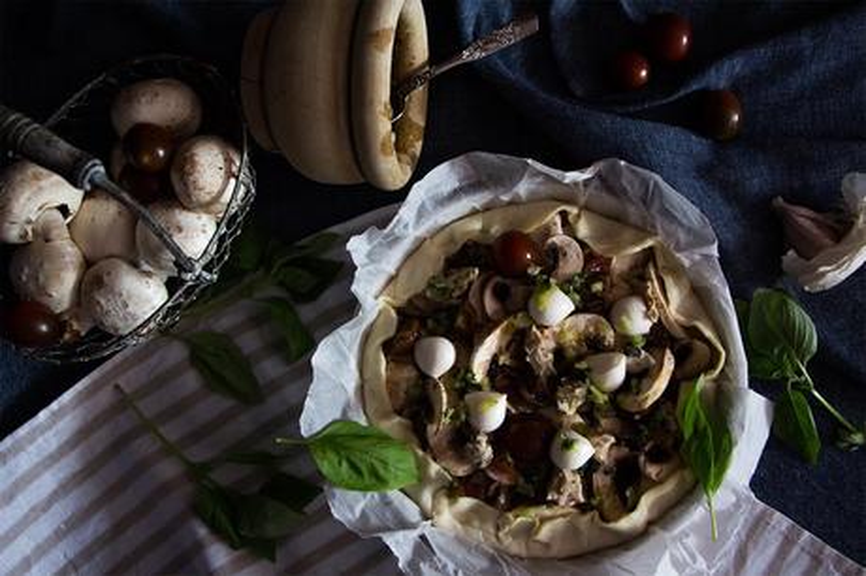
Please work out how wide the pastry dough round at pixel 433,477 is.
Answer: 20.4 centimeters
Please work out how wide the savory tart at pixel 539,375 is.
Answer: 20.9 centimeters
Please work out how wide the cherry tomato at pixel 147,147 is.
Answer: 2.6 centimeters
